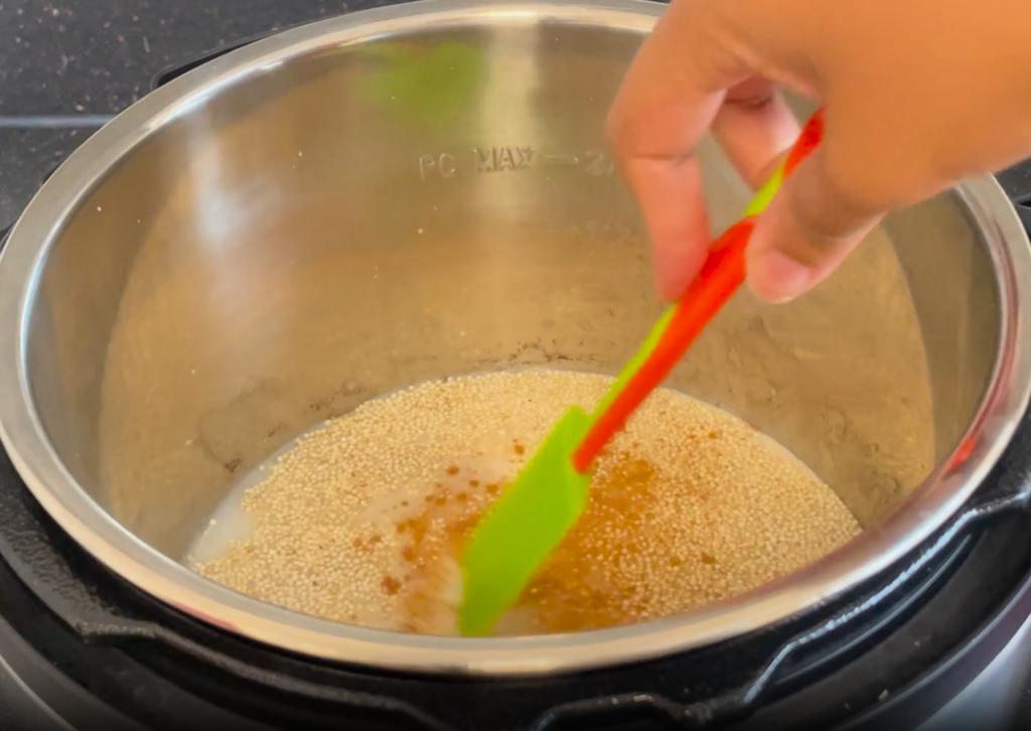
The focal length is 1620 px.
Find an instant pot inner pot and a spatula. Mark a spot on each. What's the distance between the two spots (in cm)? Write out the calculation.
Instant pot inner pot: pixel (453, 274), depth ~ 41.7 cm
Spatula: pixel (586, 433), depth ~ 33.1 cm
Gap across the image ~ 4.8 cm
Depth gap = 41.7 - 33.1 = 8.6 cm
Straight-line distance = sqrt(gap across the image**2 + depth gap**2) = sqrt(4.8**2 + 8.6**2) = 9.8 cm
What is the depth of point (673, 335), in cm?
31.0
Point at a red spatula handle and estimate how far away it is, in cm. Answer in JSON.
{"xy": [690, 313], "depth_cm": 30.8}
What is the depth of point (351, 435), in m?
0.419
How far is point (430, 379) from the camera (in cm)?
43.4
